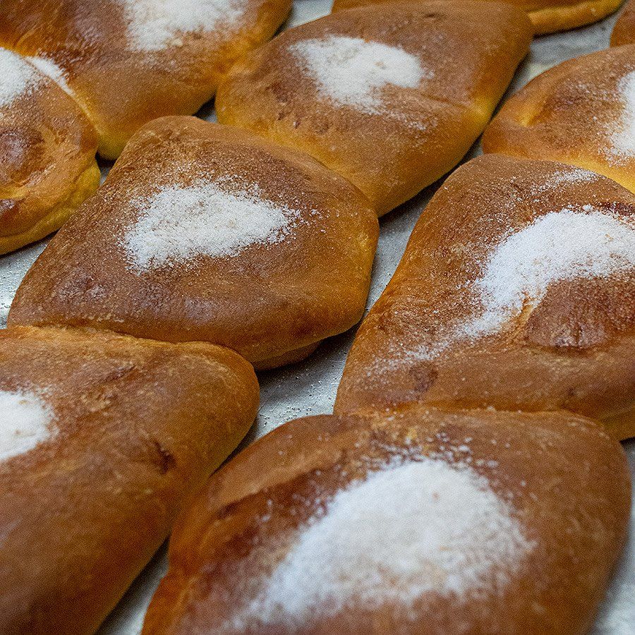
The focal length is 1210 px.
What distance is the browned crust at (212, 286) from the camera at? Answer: roughly 40 centimetres
